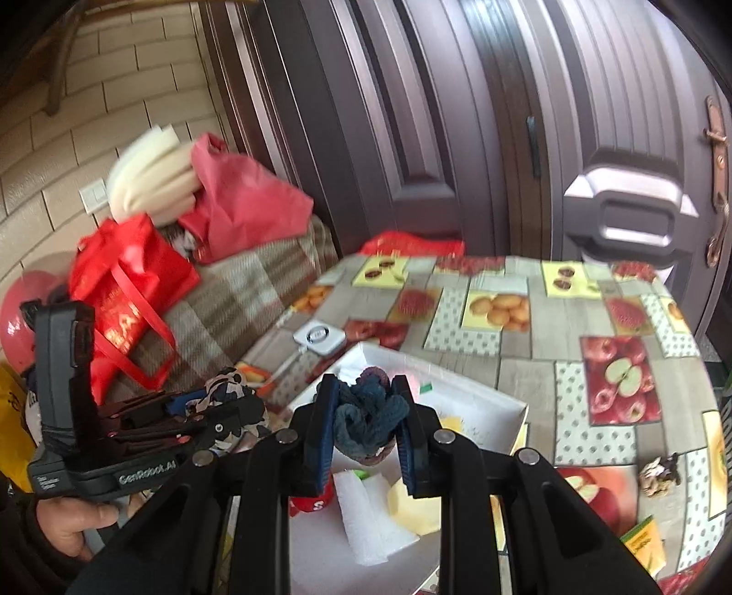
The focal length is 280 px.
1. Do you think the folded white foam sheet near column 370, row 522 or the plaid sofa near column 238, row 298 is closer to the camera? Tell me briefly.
It's the folded white foam sheet.
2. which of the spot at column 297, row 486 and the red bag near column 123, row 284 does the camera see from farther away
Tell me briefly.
The red bag near column 123, row 284 is deeper.
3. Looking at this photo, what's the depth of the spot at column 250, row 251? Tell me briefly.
It's 62.0 cm away.
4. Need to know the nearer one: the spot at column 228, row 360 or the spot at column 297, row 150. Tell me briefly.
Closer: the spot at column 228, row 360
